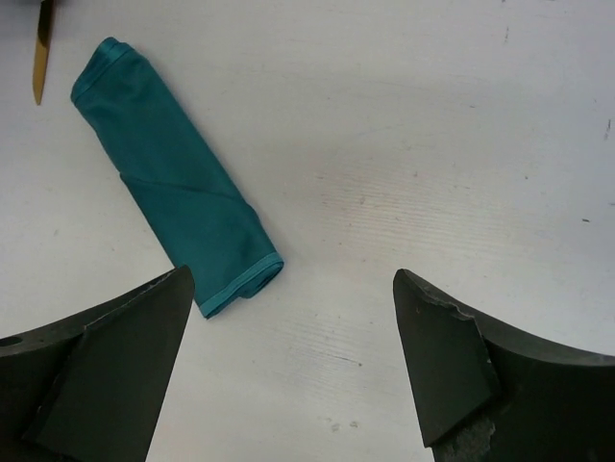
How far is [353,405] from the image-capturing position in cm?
30.1

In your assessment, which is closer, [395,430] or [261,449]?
[395,430]

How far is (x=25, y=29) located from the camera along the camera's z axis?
0.384 metres

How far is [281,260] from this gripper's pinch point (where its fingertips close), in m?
0.143

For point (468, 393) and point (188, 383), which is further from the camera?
point (188, 383)

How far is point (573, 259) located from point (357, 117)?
19.6cm

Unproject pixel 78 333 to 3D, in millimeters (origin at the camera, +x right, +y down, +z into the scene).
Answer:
(-50, 21, 82)

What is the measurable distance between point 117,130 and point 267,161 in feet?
0.464

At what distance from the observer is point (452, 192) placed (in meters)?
0.294

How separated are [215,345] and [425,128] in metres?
0.253

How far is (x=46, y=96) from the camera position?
0.375 m

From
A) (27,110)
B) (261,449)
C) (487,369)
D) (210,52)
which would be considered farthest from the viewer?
(27,110)

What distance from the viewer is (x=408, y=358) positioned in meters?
0.130

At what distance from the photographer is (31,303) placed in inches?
14.47

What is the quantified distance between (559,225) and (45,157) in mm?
465

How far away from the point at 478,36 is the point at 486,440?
0.315m

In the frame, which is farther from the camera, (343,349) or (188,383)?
(188,383)

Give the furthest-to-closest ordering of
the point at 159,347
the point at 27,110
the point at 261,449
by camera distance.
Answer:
the point at 27,110 > the point at 261,449 > the point at 159,347

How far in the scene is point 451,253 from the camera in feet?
0.958

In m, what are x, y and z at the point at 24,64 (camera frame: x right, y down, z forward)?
(-0.291, -0.176, 0.382)

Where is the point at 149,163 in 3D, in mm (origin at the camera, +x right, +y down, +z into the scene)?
(-140, -65, 330)

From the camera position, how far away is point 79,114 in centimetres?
36.7

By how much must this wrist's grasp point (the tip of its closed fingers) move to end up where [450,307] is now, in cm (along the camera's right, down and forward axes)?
(4.5, 0.3, -4.8)

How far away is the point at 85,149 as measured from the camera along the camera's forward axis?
1.192ft

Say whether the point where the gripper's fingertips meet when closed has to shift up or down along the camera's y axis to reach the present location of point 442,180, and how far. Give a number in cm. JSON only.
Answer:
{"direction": "up", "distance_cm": 6.1}

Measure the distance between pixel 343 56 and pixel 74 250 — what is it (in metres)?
0.308

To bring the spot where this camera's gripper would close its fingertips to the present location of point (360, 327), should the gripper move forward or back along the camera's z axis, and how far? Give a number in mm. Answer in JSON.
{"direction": "forward", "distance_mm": 154}
